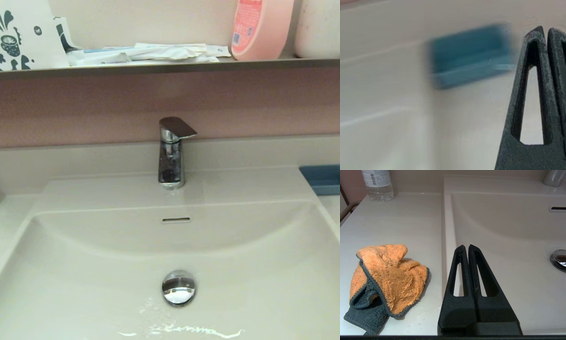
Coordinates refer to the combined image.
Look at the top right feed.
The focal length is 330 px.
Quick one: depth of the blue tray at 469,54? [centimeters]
around 51.7cm
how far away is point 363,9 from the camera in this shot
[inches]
around 18.2in
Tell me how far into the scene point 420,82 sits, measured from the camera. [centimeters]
around 45.7cm
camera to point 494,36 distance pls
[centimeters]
around 50.6cm
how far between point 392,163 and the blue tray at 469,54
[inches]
around 7.3in
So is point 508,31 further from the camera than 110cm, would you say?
no
